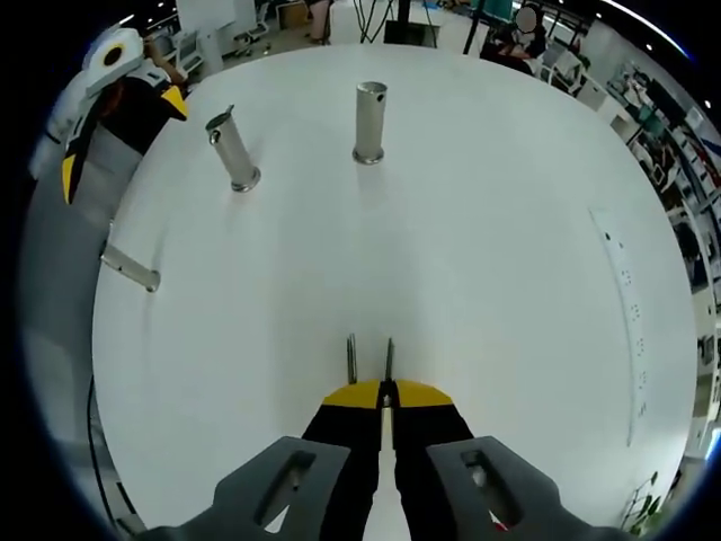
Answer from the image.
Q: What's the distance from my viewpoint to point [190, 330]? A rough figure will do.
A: 12cm.
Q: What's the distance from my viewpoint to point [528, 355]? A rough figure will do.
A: 13cm.
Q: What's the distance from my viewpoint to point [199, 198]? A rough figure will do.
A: 16cm.
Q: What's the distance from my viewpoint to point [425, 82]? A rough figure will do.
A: 24cm.
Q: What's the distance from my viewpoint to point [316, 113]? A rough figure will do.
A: 20cm.
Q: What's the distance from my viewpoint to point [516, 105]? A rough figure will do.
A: 25cm.
